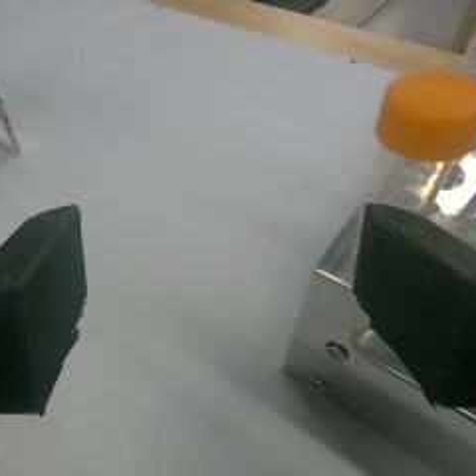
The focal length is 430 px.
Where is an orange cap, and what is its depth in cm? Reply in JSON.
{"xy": [433, 110], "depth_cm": 8.8}
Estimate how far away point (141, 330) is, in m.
0.20
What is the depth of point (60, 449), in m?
0.17
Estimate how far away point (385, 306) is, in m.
0.09
